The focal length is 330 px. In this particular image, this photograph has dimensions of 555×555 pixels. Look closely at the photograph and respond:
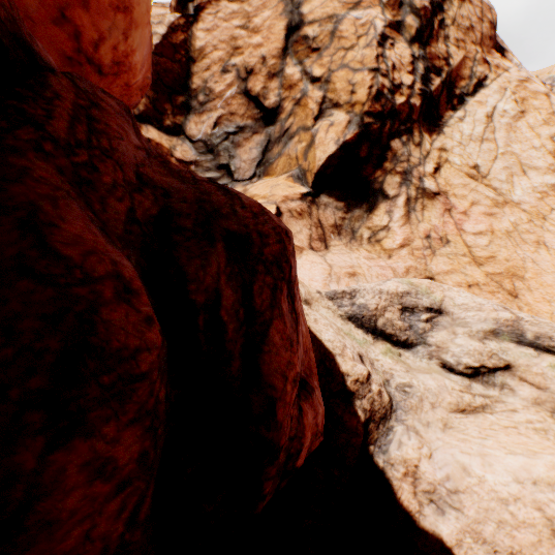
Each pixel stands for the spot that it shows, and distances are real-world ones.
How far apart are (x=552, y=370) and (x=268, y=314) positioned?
5.73 m

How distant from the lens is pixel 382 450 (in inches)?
222

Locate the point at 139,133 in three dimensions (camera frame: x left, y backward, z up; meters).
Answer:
(1.48, -3.60, 1.54)

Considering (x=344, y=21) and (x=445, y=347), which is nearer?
(x=445, y=347)

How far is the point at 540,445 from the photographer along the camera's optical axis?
469cm

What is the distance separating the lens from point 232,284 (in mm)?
2586

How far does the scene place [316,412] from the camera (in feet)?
11.9

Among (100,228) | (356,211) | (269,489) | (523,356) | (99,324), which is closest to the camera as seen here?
(99,324)

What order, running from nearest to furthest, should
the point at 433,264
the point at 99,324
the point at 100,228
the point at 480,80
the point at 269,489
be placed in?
1. the point at 99,324
2. the point at 100,228
3. the point at 269,489
4. the point at 433,264
5. the point at 480,80

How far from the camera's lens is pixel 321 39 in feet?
48.0

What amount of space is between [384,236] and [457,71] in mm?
10830

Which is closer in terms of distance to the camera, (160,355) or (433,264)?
(160,355)

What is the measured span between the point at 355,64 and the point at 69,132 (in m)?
15.1

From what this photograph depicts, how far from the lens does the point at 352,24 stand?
1442cm

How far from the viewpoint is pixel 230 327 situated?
97.8 inches

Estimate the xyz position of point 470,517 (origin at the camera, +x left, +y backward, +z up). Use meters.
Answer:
(-2.75, -4.63, -3.40)

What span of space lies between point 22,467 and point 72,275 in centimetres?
74

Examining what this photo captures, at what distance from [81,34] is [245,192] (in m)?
7.90

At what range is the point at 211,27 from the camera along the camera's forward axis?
16744mm

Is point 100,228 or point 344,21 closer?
point 100,228

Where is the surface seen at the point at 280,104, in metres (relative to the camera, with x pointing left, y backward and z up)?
(-0.17, -15.02, 7.95)

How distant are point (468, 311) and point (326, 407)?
12.5 ft

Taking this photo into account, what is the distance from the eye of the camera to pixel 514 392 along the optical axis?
5.65m
